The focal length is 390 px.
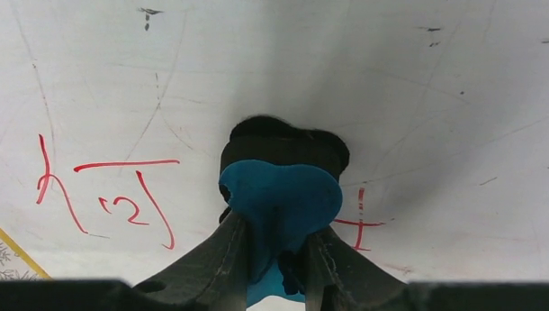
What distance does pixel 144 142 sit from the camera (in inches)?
5.53

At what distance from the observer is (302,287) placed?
125mm

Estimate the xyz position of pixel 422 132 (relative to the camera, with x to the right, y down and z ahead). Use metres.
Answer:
(0.043, -0.007, 0.113)

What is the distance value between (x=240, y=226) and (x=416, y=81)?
6.4cm

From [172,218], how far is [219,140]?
0.06 meters

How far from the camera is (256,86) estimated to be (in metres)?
0.11

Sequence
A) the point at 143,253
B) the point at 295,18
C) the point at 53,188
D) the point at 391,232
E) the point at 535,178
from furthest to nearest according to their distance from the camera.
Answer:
the point at 143,253 > the point at 53,188 > the point at 391,232 > the point at 535,178 > the point at 295,18

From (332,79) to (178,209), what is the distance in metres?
0.10

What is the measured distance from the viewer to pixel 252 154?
0.372 ft

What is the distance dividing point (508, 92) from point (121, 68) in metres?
0.11

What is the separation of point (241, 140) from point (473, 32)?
0.07 meters

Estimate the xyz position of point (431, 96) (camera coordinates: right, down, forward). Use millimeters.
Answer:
(42, -15, 103)

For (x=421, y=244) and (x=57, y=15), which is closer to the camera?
(x=57, y=15)

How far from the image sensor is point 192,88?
11.7 cm

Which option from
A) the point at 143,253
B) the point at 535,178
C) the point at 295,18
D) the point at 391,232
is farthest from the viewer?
the point at 143,253

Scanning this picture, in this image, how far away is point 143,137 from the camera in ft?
0.45

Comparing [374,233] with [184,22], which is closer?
[184,22]

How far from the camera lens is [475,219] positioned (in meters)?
0.14

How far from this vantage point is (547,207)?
122 millimetres

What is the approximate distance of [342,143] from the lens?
0.397 feet

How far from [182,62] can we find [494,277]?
14.8 centimetres

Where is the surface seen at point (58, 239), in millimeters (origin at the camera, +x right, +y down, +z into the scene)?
(-120, 47, 216)

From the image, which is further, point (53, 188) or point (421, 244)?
point (53, 188)
